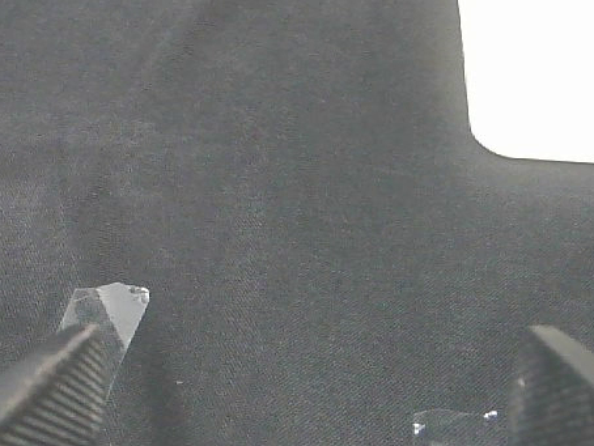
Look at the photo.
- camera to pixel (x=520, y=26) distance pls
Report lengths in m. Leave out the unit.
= 0.579
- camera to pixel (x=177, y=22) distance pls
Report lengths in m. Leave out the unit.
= 0.596
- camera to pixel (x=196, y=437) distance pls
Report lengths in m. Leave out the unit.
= 0.366
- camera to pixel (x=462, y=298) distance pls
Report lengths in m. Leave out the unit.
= 0.416
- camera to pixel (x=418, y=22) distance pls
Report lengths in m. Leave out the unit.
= 0.593
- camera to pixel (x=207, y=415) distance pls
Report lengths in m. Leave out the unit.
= 0.373
